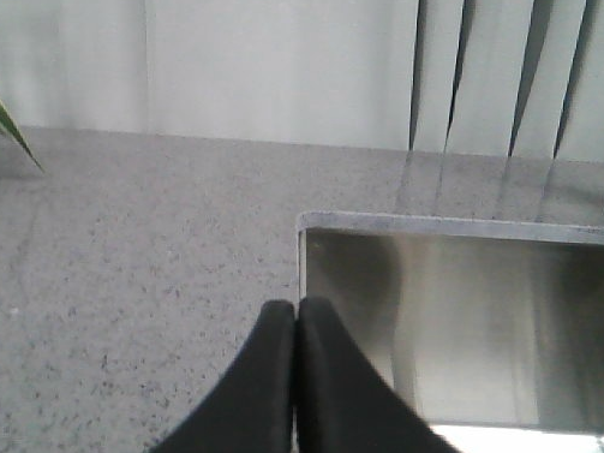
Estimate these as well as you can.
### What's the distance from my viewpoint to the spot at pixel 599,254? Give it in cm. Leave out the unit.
49.8

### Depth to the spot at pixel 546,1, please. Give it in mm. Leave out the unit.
581

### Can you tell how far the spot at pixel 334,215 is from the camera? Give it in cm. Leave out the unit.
47.7

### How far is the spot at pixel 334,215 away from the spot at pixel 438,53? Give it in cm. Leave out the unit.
24.2

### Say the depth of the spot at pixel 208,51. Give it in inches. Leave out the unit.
23.7

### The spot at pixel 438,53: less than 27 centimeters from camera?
no

